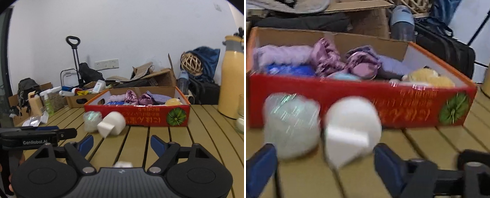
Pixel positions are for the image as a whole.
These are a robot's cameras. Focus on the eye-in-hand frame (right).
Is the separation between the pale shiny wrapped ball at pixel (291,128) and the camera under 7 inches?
No.

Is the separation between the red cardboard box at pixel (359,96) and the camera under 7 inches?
No.

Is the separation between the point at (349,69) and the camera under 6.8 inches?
No.

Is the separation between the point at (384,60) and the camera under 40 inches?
Yes.

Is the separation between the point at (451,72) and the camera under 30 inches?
Yes.

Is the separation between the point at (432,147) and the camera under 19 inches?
Yes.

